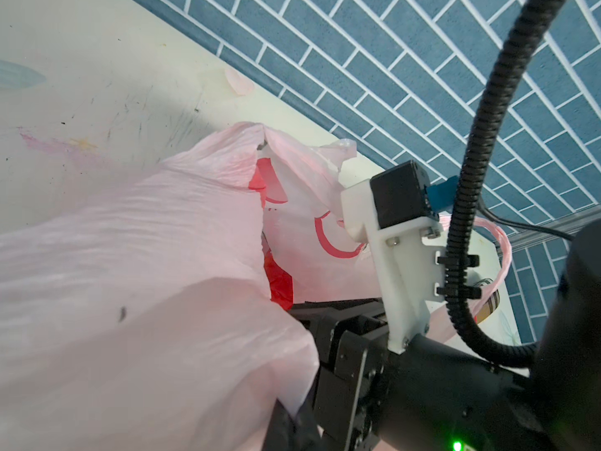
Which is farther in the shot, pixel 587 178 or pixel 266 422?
pixel 587 178

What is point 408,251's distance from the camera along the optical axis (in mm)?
145

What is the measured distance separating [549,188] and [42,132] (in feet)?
3.069

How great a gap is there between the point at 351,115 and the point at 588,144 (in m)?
0.471

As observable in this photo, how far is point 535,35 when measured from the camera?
0.272 feet

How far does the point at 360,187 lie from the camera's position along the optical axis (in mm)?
155

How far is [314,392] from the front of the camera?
12.6 centimetres

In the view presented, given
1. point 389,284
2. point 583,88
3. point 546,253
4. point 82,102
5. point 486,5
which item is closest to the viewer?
point 389,284

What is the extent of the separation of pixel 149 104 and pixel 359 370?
38.3 cm

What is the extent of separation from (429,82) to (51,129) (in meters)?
0.546

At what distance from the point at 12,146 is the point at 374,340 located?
35.1 centimetres

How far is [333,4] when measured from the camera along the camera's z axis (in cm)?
42.2

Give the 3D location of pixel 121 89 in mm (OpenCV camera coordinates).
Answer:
(-221, -156, 342)

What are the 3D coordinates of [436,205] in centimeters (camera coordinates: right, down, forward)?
(6.8, -0.9, 14.2)

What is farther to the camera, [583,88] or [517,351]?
[583,88]

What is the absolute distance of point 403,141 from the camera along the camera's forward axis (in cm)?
61.0

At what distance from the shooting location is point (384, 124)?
578mm

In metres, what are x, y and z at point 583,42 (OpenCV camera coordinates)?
(0.416, -0.251, 0.436)

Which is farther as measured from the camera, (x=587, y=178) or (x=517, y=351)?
(x=587, y=178)

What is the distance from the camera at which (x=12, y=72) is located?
28.0 centimetres

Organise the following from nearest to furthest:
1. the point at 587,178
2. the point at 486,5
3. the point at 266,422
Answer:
the point at 266,422 < the point at 486,5 < the point at 587,178

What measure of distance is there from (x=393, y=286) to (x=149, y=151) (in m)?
0.318

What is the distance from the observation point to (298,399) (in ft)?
0.272
